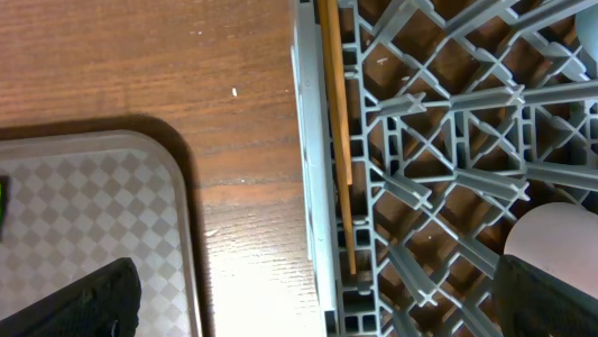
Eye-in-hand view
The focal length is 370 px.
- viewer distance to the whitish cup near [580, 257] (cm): 20.1
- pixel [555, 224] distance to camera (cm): 23.3
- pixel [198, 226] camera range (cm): 29.6
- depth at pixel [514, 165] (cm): 26.5
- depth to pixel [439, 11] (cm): 26.8
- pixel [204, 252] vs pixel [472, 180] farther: pixel [204, 252]
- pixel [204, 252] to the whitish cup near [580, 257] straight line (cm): 25.4
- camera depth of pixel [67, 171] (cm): 29.1
